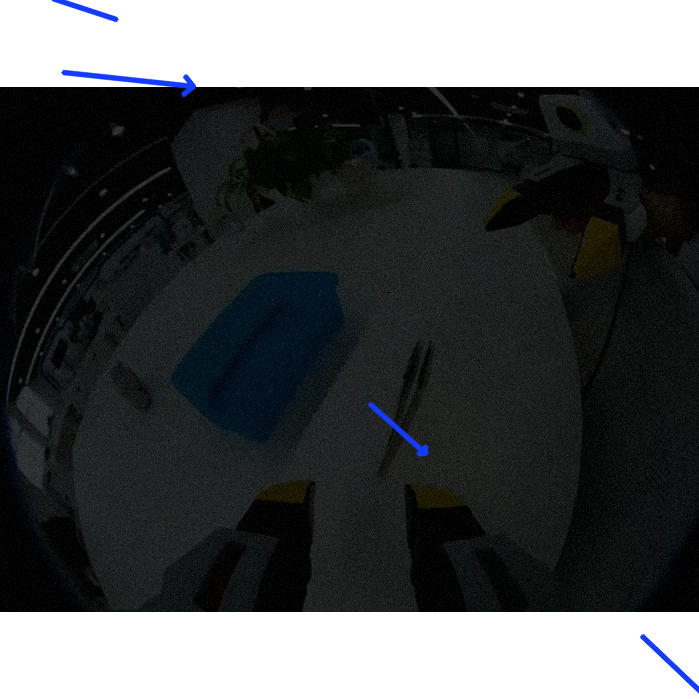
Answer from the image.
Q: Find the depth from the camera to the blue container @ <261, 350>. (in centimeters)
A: About 24.2 cm.
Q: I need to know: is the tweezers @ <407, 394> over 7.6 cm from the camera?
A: Yes.
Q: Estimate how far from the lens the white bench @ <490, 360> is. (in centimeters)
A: About 18.1 cm.
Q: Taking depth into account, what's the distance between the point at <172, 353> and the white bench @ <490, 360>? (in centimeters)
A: About 46.9 cm.
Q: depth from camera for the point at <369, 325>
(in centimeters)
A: About 23.2 cm.
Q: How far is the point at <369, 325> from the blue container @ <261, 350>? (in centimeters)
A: About 12.3 cm.
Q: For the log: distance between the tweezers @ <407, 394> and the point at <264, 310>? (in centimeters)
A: About 20.4 cm.
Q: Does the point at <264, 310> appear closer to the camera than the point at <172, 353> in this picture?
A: Yes.
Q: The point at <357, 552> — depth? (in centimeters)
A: About 11.9 cm.
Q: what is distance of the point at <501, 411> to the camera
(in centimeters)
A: About 15.4 cm.
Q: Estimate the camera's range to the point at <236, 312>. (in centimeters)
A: About 23.3 cm.
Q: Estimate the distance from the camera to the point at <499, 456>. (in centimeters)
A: About 13.6 cm.
